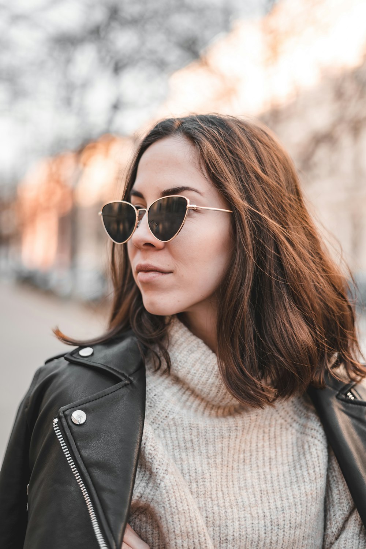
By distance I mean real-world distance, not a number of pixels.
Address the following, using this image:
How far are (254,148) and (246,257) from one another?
487 millimetres

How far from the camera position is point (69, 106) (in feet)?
41.7

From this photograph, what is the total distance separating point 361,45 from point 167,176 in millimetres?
6321

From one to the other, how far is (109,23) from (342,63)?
573 cm

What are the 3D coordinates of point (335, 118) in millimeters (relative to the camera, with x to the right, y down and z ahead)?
(2777, -2830, 7992)

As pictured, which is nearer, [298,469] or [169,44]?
[298,469]

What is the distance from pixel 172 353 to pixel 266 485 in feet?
2.01

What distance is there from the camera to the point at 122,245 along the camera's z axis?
2.18m

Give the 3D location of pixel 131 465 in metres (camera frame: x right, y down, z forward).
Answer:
(-0.17, 0.62, 1.42)

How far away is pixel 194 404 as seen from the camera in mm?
1741

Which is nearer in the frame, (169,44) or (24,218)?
(169,44)

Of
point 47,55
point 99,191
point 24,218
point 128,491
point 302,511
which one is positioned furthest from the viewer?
point 24,218

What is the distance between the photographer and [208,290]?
1714mm

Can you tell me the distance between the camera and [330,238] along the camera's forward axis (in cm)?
245

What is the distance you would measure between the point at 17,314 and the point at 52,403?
13411 mm

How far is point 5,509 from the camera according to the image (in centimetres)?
158

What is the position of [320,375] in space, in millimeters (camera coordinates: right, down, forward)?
(569, 418, 1817)

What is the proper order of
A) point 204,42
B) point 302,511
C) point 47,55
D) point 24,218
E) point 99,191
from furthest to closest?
point 24,218 > point 99,191 > point 47,55 > point 204,42 > point 302,511

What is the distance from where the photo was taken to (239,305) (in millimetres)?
1720

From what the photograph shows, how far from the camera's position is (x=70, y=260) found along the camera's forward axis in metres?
17.2

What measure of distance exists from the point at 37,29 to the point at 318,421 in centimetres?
1153

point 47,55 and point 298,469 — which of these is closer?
point 298,469

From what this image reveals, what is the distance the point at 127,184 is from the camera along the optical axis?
2062 millimetres
